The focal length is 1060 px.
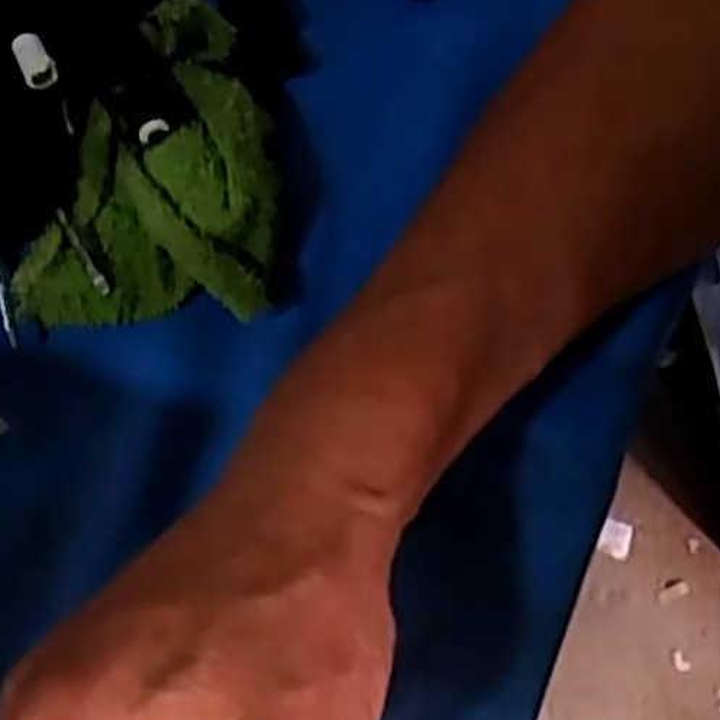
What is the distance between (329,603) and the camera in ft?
0.784

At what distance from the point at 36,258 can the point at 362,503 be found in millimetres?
142

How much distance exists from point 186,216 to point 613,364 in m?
0.136

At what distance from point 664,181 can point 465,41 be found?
107mm

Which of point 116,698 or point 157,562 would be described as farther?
point 157,562

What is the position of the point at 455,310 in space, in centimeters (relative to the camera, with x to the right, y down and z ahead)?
(2.4, -1.3, 26.6)

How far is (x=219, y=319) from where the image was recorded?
0.327 m

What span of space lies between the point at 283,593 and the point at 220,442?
0.310ft

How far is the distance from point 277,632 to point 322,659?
0.038ft

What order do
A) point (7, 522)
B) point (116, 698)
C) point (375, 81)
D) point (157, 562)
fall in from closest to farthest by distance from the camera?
point (116, 698), point (157, 562), point (7, 522), point (375, 81)

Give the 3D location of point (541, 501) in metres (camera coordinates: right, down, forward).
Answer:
(0.054, 0.042, 0.321)

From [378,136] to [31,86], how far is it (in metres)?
0.113

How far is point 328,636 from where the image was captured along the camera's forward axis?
0.236m

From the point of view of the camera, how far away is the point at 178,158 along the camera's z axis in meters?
0.319

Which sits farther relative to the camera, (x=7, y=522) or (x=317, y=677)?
(x=7, y=522)

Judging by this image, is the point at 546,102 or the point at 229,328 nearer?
the point at 546,102

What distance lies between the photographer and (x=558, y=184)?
0.890 feet

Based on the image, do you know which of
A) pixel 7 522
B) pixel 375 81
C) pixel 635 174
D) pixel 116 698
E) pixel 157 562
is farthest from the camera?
pixel 375 81

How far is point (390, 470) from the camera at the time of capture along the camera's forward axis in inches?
10.10

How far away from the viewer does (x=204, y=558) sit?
248 mm

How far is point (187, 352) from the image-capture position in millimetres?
325

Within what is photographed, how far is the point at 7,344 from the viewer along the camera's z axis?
1.060 feet

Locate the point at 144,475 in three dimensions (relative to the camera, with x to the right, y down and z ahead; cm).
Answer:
(-6.5, 3.5, 31.9)
